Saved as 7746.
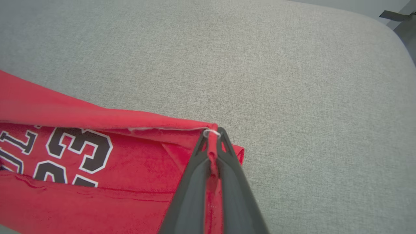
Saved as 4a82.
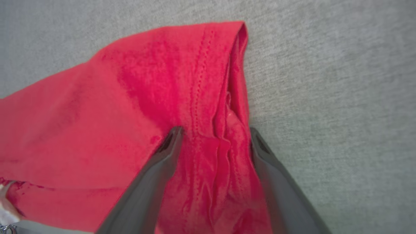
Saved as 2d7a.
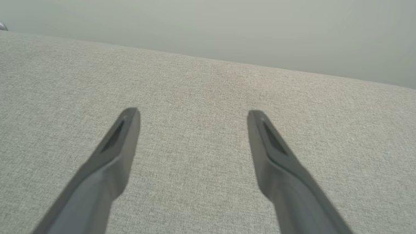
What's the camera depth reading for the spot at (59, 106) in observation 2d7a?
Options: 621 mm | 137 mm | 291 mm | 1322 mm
291 mm
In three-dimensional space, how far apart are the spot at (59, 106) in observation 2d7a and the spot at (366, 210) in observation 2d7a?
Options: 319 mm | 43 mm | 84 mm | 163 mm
319 mm
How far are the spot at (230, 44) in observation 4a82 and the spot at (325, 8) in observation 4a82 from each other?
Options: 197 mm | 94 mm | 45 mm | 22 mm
45 mm
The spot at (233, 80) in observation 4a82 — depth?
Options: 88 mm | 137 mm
88 mm
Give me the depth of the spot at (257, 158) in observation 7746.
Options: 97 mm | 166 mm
166 mm
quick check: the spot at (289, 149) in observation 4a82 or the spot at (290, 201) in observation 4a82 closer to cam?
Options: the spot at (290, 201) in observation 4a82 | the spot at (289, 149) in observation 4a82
the spot at (290, 201) in observation 4a82
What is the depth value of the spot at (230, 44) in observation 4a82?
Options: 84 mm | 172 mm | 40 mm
84 mm
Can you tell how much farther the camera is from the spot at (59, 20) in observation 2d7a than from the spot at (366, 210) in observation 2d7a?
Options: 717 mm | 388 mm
388 mm
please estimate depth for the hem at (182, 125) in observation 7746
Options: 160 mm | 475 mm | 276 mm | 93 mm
160 mm
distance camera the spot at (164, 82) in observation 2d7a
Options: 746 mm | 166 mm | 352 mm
352 mm
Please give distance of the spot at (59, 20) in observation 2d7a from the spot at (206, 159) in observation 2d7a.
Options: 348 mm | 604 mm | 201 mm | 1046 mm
604 mm
